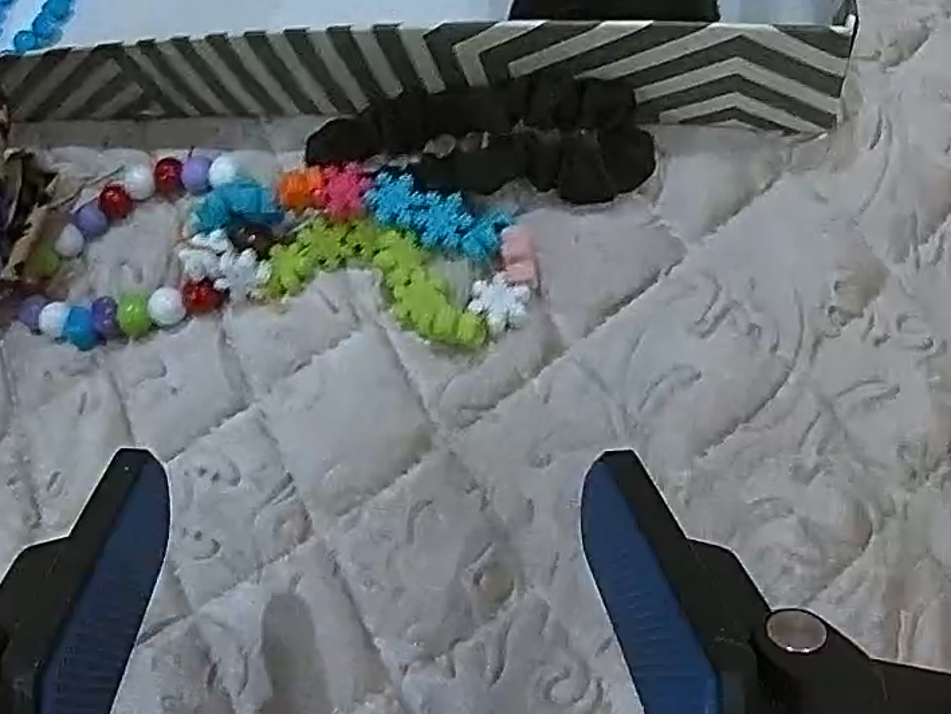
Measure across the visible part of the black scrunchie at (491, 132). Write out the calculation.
True size ~ 2.4 cm
Edge pixels: (477, 195), (485, 87)
Size in pixels = sqrt((485 - 477)**2 + (195 - 87)**2) = 108 px
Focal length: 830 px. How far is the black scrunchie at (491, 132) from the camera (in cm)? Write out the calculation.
Depth = focal length * true size / size in pixels = 830 * 2.4 / 108 = 18.4 cm
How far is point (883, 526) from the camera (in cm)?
12.6
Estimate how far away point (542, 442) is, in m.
0.157
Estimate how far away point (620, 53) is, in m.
0.161
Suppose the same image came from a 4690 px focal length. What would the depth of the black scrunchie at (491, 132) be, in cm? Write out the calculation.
Depth = focal length * true size / size in pixels = 4690 * 2.4 / 108 = 104.2 cm
